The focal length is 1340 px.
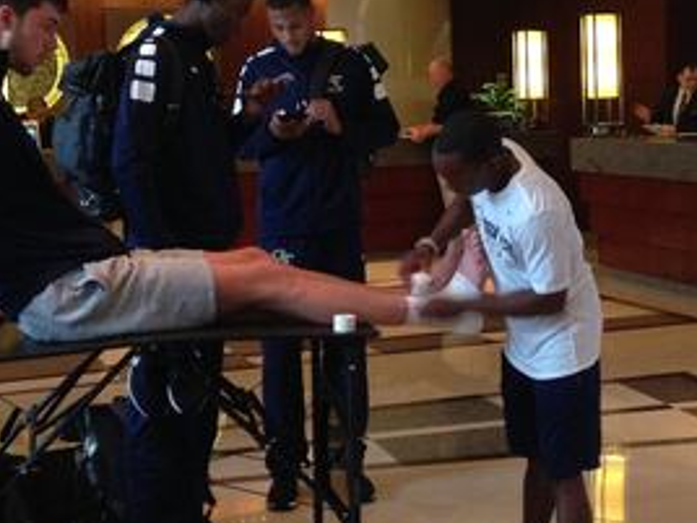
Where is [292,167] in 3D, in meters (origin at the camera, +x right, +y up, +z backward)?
(-0.19, 0.31, -4.50)

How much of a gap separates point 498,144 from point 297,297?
26.8 inches

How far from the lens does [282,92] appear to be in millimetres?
4483

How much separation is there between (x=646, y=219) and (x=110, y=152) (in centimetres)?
613

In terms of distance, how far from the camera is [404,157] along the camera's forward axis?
11.6 meters

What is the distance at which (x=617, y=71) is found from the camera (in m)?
12.2

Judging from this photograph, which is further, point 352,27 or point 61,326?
point 352,27

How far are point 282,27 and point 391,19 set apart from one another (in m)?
9.94

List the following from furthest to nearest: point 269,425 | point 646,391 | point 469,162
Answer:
point 646,391, point 269,425, point 469,162

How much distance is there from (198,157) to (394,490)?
4.78 ft

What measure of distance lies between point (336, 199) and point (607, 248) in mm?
5840

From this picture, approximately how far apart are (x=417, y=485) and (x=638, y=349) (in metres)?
2.67

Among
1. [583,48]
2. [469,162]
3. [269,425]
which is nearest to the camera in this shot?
[469,162]

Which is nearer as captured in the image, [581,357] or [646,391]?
[581,357]

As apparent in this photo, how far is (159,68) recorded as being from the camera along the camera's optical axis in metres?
3.84

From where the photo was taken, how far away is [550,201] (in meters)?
3.04

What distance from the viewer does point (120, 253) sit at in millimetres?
3342

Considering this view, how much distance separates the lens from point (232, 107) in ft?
14.7

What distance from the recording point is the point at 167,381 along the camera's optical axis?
370 centimetres

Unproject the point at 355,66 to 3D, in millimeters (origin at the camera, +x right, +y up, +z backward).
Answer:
(23, 664, -4535)

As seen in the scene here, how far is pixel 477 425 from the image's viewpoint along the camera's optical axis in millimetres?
5599

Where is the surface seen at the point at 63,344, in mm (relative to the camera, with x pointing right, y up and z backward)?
(-663, -192, -3200)
